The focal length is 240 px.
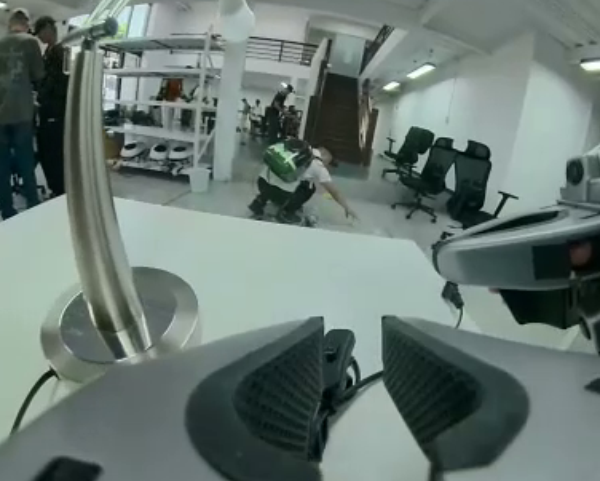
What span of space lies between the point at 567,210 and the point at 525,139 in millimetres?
3284

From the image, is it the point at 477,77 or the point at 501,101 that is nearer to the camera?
the point at 501,101

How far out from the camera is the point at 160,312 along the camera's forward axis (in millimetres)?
220

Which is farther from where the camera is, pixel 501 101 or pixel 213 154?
pixel 213 154

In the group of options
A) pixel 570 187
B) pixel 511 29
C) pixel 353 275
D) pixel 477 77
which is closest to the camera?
pixel 570 187

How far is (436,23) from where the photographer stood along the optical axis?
2.111 meters

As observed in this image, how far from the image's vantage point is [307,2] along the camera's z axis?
222.9 centimetres

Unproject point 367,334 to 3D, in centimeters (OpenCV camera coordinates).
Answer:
(7.2, 10.6, 25.6)

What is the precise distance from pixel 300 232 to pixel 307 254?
7.7 cm

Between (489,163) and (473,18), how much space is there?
78.99 inches

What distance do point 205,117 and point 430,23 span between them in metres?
3.861

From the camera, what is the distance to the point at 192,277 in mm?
311

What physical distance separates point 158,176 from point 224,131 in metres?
1.076

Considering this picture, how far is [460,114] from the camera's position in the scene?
3.010 m

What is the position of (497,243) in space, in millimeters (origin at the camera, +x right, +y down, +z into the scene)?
(103, 5, 102)

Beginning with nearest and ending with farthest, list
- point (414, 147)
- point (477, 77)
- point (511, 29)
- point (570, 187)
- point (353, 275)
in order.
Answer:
point (570, 187) < point (353, 275) < point (511, 29) < point (477, 77) < point (414, 147)

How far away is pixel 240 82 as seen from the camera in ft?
9.446

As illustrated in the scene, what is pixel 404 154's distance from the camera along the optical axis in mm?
3775

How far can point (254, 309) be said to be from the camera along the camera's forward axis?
27.7 centimetres

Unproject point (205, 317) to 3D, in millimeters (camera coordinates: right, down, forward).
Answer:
(-102, 82, 257)

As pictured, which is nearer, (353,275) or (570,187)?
(570,187)

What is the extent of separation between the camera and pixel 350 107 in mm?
4976

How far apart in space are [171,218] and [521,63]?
3732mm
